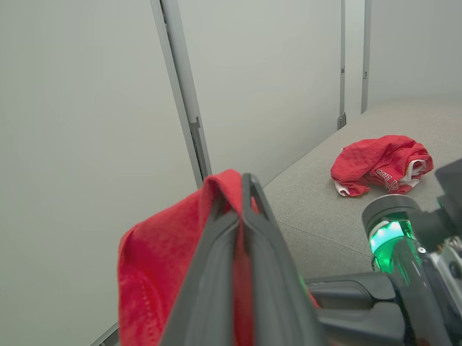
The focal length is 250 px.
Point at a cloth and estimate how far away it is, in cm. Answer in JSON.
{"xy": [388, 162], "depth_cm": 49.0}
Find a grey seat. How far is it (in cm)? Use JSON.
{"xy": [455, 128], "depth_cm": 74.2}
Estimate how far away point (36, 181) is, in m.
0.477
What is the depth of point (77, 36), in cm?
48.6
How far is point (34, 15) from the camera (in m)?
0.428
